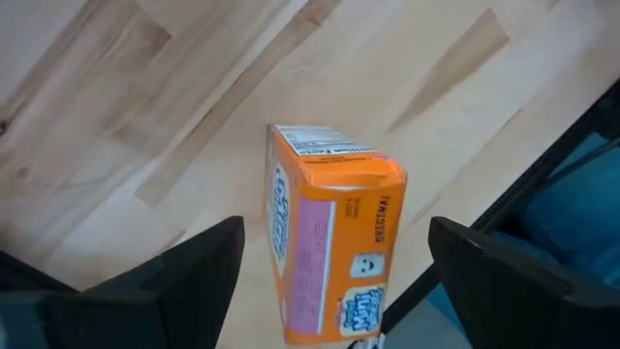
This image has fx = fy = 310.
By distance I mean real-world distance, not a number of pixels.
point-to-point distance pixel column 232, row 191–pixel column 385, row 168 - 14.6 centimeters
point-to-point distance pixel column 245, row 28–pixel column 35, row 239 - 20.1 centimeters
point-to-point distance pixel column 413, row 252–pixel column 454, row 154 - 9.4 centimeters
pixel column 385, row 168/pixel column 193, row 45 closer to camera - Pixel column 385, row 168
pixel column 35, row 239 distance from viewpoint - 21.2 centimeters
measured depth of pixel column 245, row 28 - 20.0 centimeters
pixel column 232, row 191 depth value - 23.1 centimeters
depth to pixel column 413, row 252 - 28.4 centimeters
